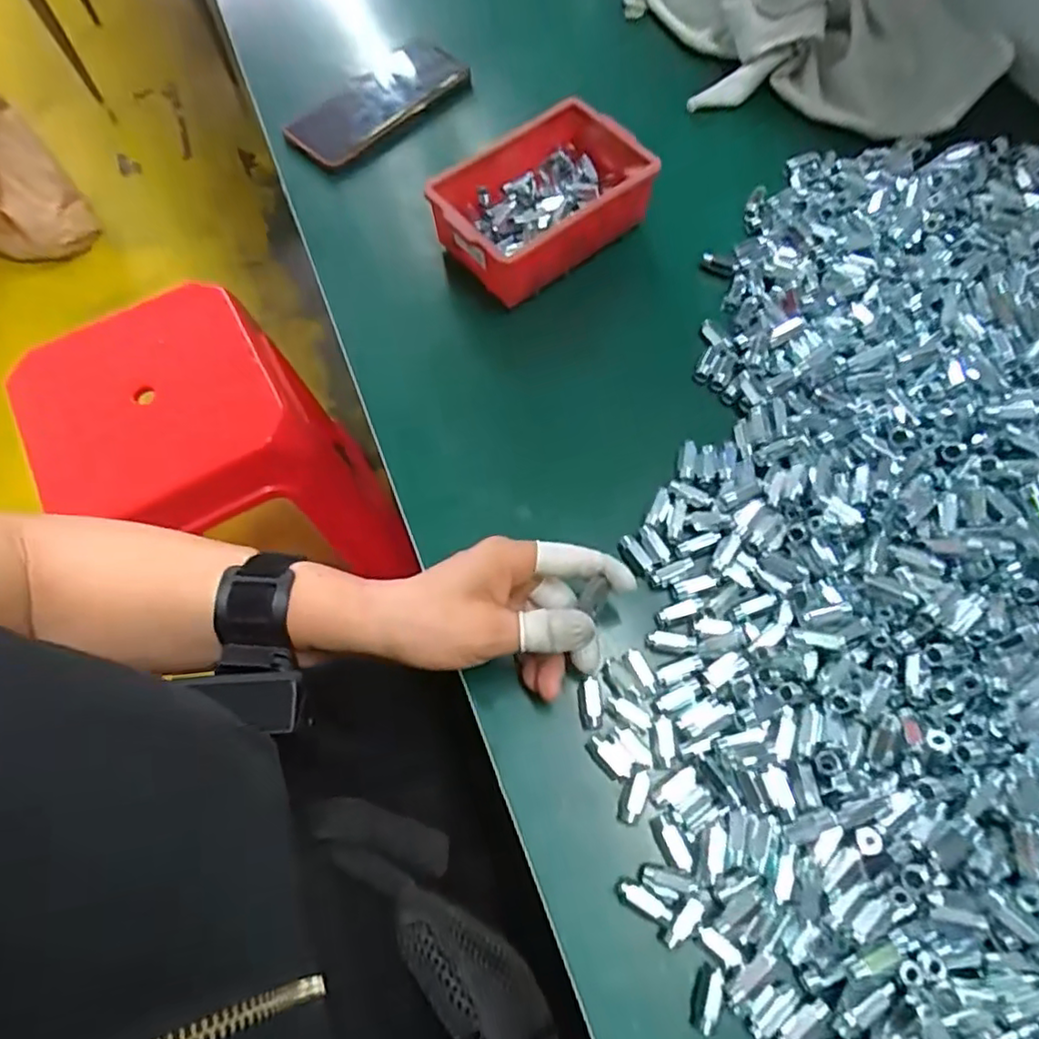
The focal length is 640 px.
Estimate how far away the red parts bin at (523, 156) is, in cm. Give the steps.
Edges: (451, 259), (636, 138)
Physical span ≈ 16.3 cm
Span in the image = √((636 - 451)² + (259 - 138)²) = 221 px
Distance = focal length · physical span / span in the image = 640 · 16.3 / 221 = 47.2 cm
